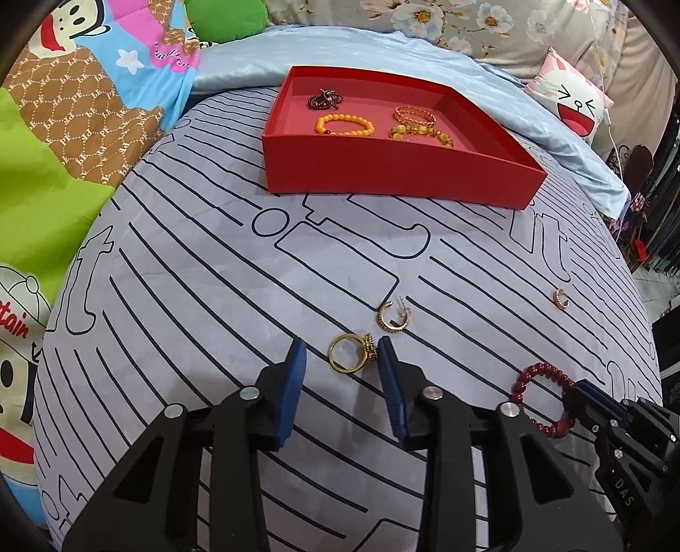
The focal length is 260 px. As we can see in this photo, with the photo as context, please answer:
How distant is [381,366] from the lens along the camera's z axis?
0.360 ft

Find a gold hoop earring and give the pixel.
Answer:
(393, 318)

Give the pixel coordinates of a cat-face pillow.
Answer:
(569, 102)

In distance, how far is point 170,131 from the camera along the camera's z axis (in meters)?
0.25

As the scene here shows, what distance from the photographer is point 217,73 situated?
0.29 metres

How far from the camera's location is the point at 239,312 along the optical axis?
13.4 centimetres

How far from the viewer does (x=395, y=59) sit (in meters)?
0.43

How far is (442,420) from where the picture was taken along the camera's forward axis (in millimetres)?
62

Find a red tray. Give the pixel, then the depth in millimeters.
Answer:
[404, 170], 173 millimeters

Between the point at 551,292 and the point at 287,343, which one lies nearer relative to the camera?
the point at 287,343

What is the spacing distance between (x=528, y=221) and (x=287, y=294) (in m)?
0.24

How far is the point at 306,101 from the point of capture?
29.5 centimetres

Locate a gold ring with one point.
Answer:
[349, 358]

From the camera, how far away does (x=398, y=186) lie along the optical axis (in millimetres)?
186

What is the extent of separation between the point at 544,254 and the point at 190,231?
0.29 meters

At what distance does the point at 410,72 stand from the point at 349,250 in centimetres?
43.1

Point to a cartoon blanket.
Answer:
(64, 127)

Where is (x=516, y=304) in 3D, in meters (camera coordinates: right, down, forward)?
(0.125, 0.020, 0.155)

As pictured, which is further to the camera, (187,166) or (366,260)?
(187,166)

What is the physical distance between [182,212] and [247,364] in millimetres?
127

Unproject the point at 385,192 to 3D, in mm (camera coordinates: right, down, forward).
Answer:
(35, -63, 191)

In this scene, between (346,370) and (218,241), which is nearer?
(346,370)

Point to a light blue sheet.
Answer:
[553,127]
